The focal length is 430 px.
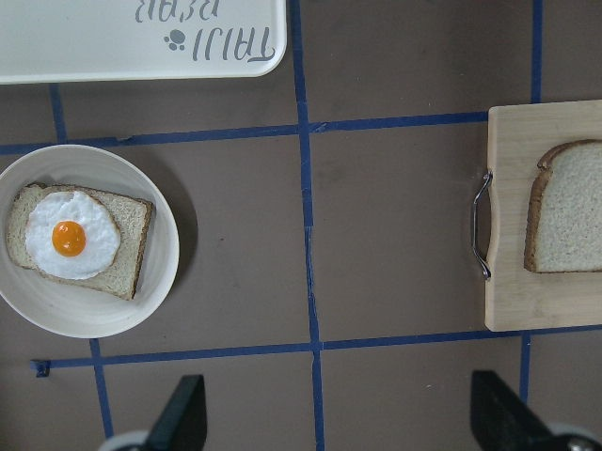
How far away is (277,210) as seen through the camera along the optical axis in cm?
45.8

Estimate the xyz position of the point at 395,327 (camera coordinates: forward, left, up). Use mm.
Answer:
(485, -99, -117)

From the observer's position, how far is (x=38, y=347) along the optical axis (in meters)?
0.48

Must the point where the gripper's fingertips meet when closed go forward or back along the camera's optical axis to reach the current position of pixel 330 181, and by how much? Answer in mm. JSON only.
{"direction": "forward", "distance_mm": 294}

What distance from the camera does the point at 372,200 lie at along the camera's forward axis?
458 millimetres

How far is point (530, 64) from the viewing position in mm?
436

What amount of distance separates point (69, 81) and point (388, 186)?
0.33 m

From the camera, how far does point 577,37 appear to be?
43.1cm

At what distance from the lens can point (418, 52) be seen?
0.43m

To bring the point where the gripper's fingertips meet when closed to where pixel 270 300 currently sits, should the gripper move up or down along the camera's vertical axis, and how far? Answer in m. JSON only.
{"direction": "down", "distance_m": 0.025}

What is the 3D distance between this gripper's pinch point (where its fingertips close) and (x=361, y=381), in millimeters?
362

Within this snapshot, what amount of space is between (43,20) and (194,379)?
1.411ft

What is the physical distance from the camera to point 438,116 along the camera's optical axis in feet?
1.46

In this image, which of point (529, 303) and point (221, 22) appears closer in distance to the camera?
point (221, 22)

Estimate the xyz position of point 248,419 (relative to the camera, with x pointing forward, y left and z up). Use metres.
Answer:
(0.503, 0.067, -0.228)

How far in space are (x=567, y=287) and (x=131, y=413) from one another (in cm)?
50.7

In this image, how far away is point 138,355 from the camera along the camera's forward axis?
48.6 cm

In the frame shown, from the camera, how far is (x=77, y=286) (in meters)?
0.46

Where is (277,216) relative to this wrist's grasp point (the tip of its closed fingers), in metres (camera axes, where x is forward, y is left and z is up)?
(0.300, 0.041, 0.066)

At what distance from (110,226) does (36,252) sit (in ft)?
0.27

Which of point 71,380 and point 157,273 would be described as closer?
point 157,273

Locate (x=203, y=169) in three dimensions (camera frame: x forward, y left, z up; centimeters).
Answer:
(44.9, 10.6, 5.5)

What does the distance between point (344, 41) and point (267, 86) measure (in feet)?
0.29

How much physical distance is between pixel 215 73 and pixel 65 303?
0.29m

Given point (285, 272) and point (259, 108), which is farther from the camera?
point (285, 272)
